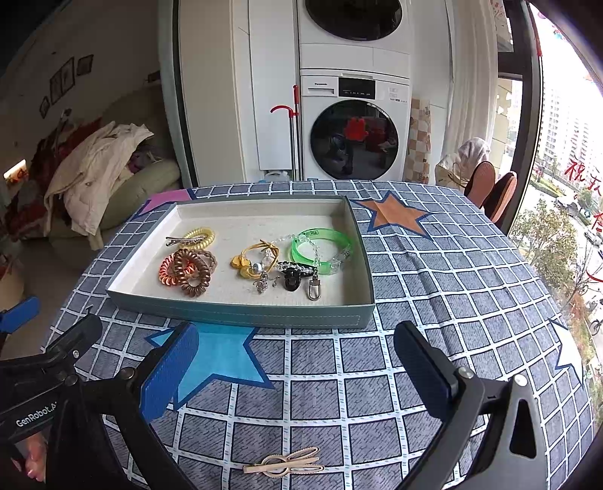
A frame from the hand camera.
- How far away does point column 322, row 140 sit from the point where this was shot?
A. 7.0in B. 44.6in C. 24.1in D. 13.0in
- B
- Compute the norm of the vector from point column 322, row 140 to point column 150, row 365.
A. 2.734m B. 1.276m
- B
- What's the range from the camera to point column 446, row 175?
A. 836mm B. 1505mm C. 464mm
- A
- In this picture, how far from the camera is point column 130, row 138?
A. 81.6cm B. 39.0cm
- A
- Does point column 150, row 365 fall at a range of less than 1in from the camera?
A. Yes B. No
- B
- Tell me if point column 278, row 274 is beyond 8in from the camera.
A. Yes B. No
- A
